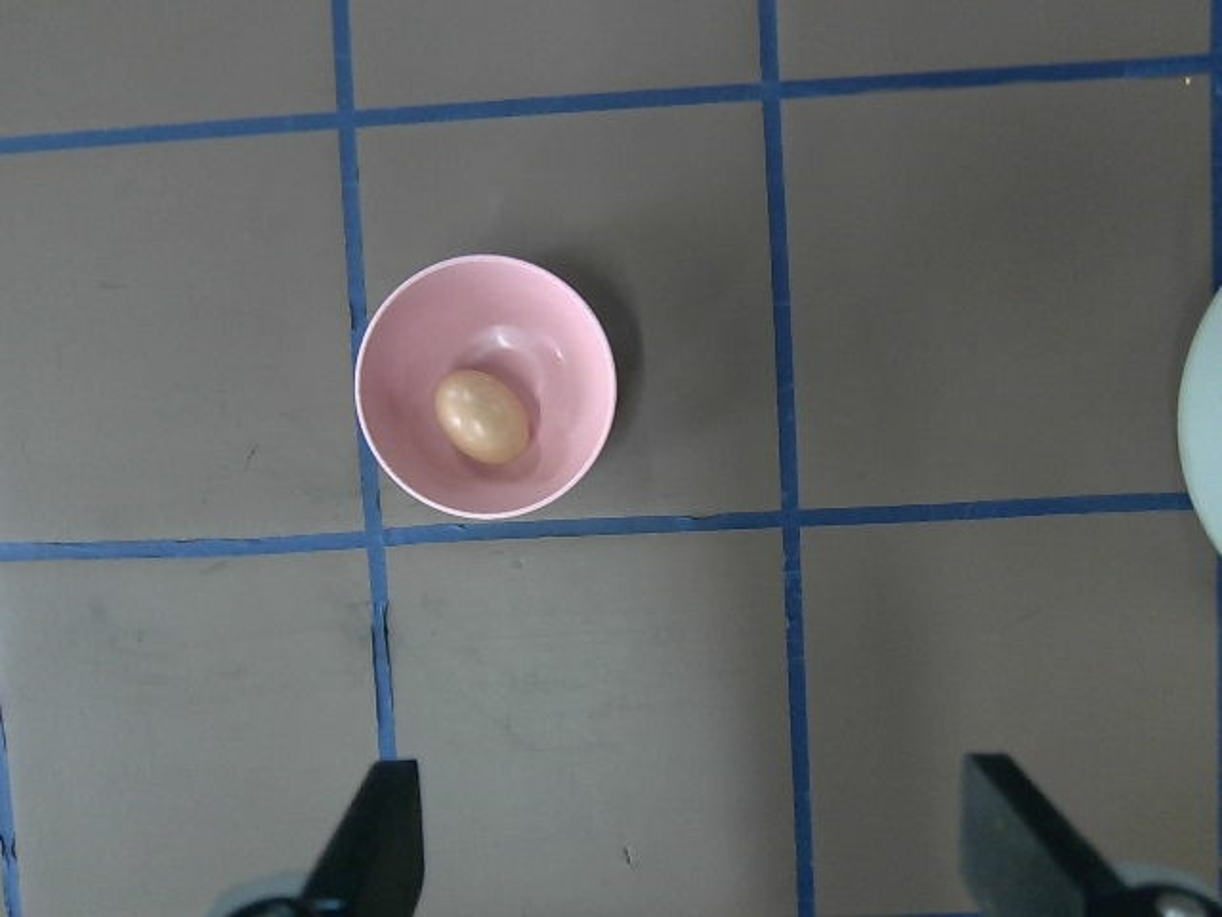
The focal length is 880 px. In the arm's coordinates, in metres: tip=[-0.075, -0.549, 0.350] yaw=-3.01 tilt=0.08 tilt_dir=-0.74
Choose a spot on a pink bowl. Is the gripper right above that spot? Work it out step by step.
Pink bowl: pixel (489, 314)
Spot straight below the gripper: (671, 535)
Error right in the image ≈ -0.098 m
Error up in the image ≈ 0.126 m
Image right, in the arm's axes = (cos(yaw), sin(yaw)) = (cos(-3.01), sin(-3.01)) = (-0.991, -0.131)
Image up, in the arm's axes = (-sin(yaw), cos(yaw)) = (0.131, -0.991)
Move = error right × image right + error up × image up = -0.098 × (-0.991, -0.131) + 0.126 × (0.131, -0.991) = (0.114, -0.112) m
Goal = tip + move = (-0.075, -0.549) + (0.114, -0.112) = (0.039, -0.661) m
Length of the move = √(0.114² + (-0.112)²) = 0.160 m
Lined up (within 0.02 m)? 0.160 ≥ 0.02, so no
